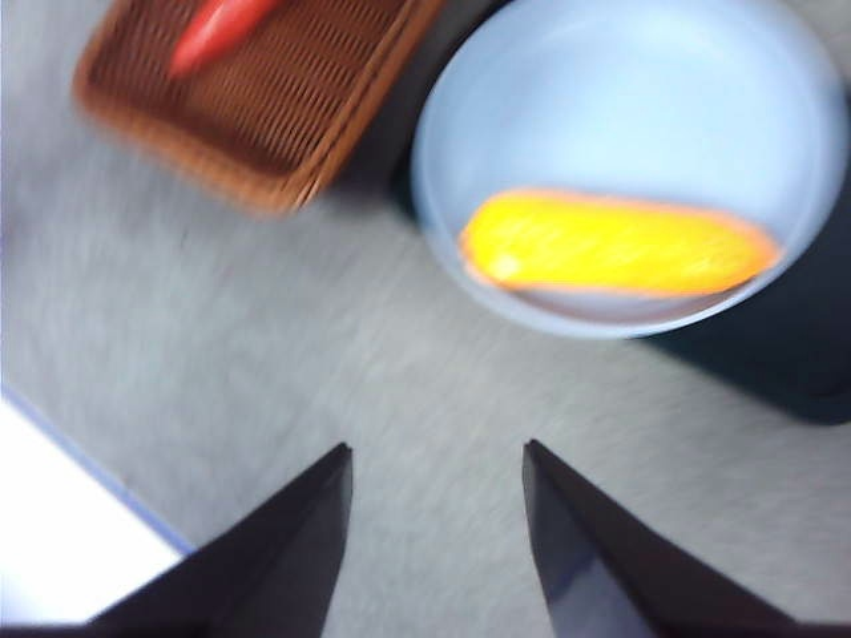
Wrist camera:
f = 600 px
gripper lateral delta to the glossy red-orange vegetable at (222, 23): 13.2 centimeters to the left
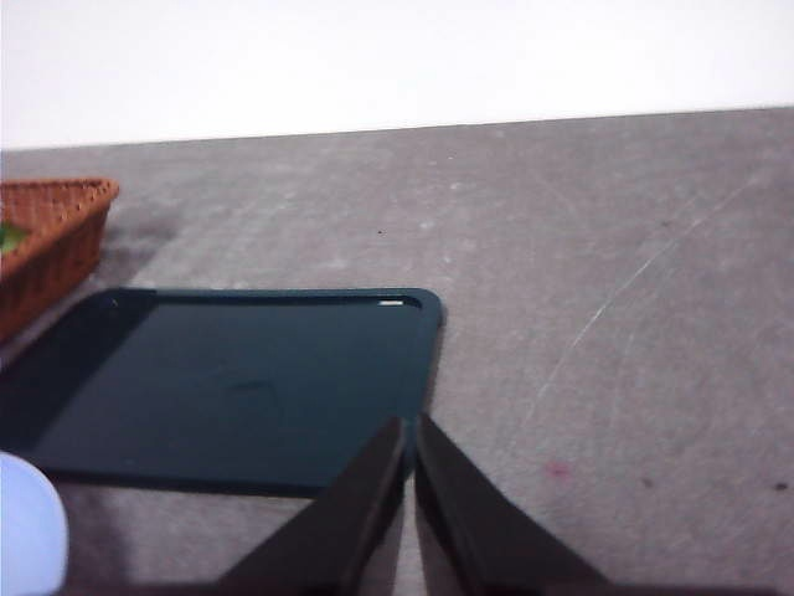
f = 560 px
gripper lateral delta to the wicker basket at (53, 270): 26.6 centimeters to the left
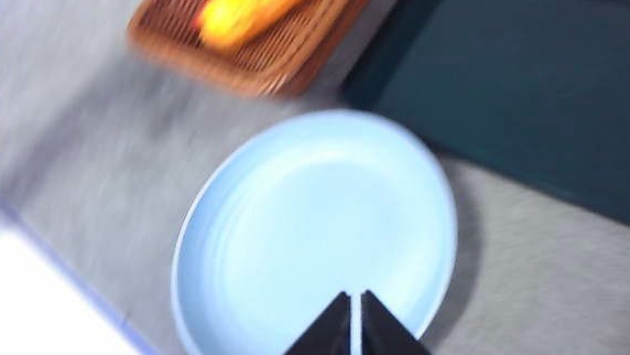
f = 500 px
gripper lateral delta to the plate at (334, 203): 1.5 centimeters to the left
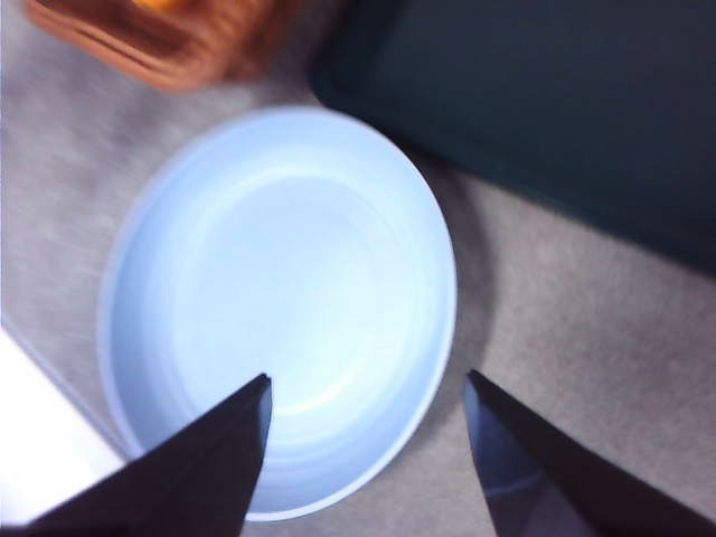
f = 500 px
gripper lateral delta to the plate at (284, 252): 4.7 centimeters to the left
